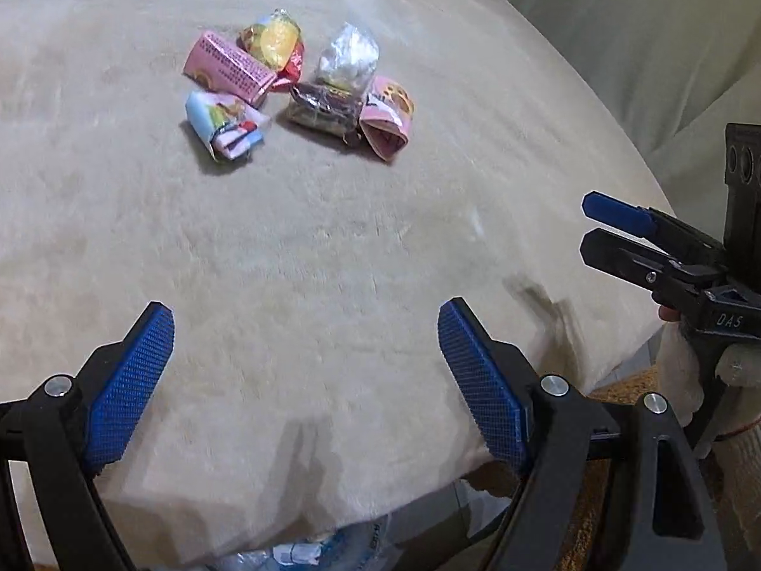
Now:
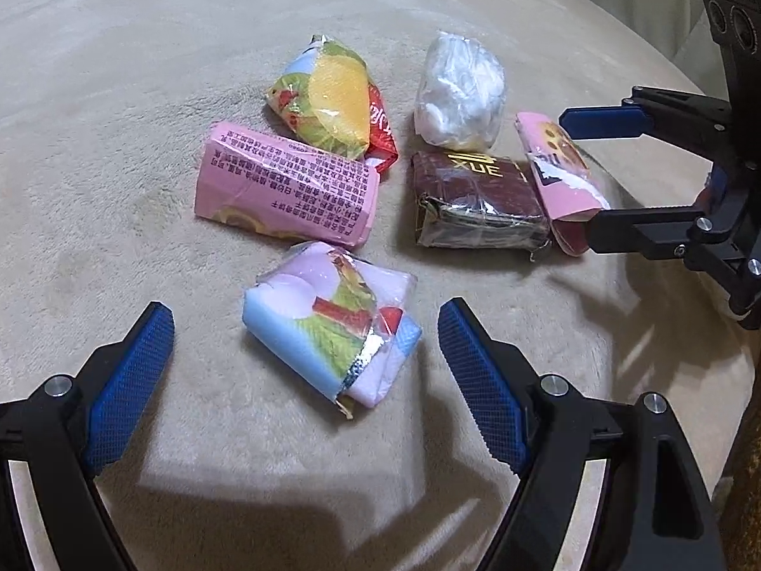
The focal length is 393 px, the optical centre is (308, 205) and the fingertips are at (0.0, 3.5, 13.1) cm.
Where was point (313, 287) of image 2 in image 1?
[220, 100]
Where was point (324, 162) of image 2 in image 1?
[250, 60]
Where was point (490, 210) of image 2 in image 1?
[324, 103]
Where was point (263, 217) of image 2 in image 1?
[213, 77]
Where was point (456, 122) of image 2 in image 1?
[332, 67]
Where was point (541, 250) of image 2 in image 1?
[351, 137]
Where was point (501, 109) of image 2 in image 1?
[370, 72]
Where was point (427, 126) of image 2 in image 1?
[318, 67]
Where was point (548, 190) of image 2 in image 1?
[366, 108]
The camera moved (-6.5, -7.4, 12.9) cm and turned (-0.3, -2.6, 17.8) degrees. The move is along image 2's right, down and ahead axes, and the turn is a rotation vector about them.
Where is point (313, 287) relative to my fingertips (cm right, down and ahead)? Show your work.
In image 1: (220, 100)
Lens distortion: small
With the camera's turn undone = (220, 100) rotated by (0.3, 2.6, -17.8) degrees = (210, 128)
Disparity in y = 128 - 287 = -159 px
Pixels from centre = 128 - 205 = -77 px
Depth = (focal length * move down - pixels from centre * move ahead) / disparity = (393 * (-7.4) - (-77) * 12.9) / (-159) = (-2908.2 - (-993.3)) / (-159) = -1914.9 / (-159) = 12.0 cm
Right of the camera = (x - centre x) * depth / focal length = (313 - 308) * 12.0 / 393 = 0.2 cm
Down from the camera = (y - centre y) * depth / focal length = (287 - 205) * 12.0 / 393 = 2.5 cm
From the fingertips = (right, down, depth) - fingertips = (0.2, 2.5, 12.0) - (0.0, 3.5, 13.1) = (0.2, -1.0, -1.1) cm
Would the fingertips close on that exact spot? maybe
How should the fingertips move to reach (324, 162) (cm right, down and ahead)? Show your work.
In image 1: (250, 60)
Lens distortion: too large to triangulate
Estimated depth: about 13.6 cm
Right of the camera = (x - centre x) * depth / focal length = (324 - 308) * 13.6 / 393 = 0.6 cm
Down from the camera = (y - centre y) * depth / focal length = (162 - 205) * 13.6 / 393 = -1.5 cm
From the fingertips = (right, down, depth) - fingertips = (0.6, -1.5, 13.6) - (0.0, 3.5, 13.1) = (0.6, -5.0, 0.5) cm
Would the fingertips close on that exact spot? no
